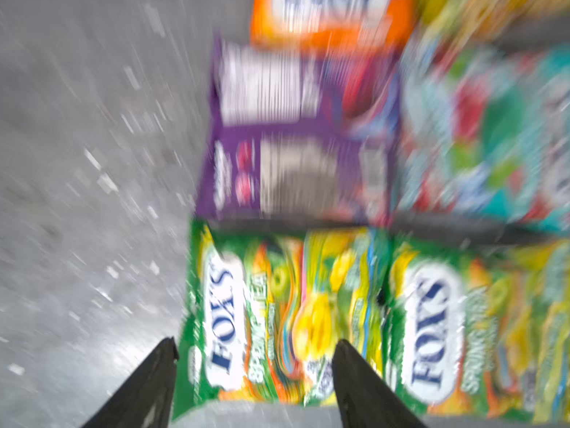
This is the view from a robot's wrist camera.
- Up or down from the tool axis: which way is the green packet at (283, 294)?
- For pointing at the green packet at (283, 294), the required vertical shift in the end effector's frame is down.
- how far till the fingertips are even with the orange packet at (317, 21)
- Close to 17.0 cm.
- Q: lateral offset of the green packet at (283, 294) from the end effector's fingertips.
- About 1.7 cm to the right.
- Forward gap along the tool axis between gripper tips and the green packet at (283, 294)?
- Approx. 6.7 cm.
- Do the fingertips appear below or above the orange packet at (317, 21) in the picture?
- The fingertips appear below the orange packet at (317, 21) in the picture.
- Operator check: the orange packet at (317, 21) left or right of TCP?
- Right, no doubt.
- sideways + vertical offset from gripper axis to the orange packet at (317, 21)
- Move the gripper 4.5 cm to the right and 12.6 cm up.
